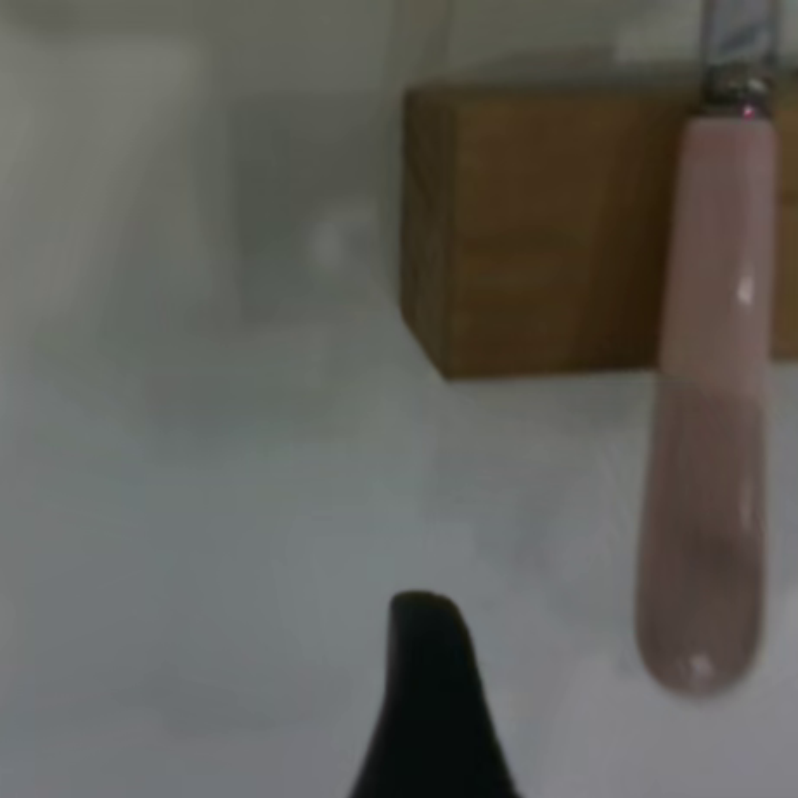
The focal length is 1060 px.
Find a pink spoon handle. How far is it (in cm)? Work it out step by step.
Position in the image: (700, 587)
Edge pixels: (696, 693), (720, 119)
Size in pixels = √((720 − 696)² + (693 − 119)²) = 575 px
True size ≈ 6.2 cm
Depth = focal length × true size ÷ size in pixels = 1060 × 6.2 ÷ 575 = 11.4 cm
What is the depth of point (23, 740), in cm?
18.4
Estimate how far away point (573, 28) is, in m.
0.15
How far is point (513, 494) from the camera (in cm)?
17.5
